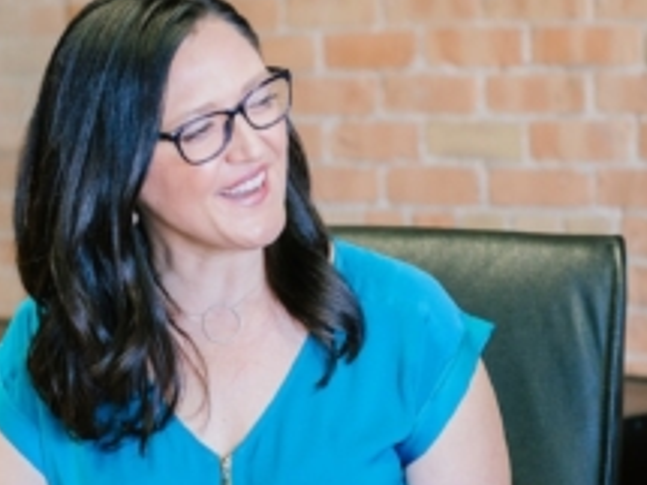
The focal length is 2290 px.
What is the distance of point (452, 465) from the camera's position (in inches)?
83.2

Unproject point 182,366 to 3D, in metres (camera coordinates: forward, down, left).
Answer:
(2.14, 0.12, 0.13)

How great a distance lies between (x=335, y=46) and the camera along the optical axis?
3.60m

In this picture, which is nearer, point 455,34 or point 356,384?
point 356,384

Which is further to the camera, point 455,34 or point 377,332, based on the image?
point 455,34

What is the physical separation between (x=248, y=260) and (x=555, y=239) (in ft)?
1.04

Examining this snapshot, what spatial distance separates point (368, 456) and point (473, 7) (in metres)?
1.43

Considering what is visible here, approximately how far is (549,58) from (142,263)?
4.40ft

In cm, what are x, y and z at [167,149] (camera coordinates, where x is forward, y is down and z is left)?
(204, -8, 14)

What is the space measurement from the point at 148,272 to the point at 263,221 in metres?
0.16

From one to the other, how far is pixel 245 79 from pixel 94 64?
135mm

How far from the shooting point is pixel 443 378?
6.93ft

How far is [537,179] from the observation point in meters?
3.39

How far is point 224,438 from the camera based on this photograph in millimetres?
2125

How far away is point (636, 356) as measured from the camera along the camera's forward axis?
334 cm

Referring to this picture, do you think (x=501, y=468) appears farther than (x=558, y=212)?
No

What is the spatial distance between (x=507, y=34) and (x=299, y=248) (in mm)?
1280

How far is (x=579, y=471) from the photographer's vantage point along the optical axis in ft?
7.30

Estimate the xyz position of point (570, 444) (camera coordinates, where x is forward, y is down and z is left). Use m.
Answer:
(2.23, 0.20, -0.24)

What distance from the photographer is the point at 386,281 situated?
2201 mm

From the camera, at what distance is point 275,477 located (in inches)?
82.8
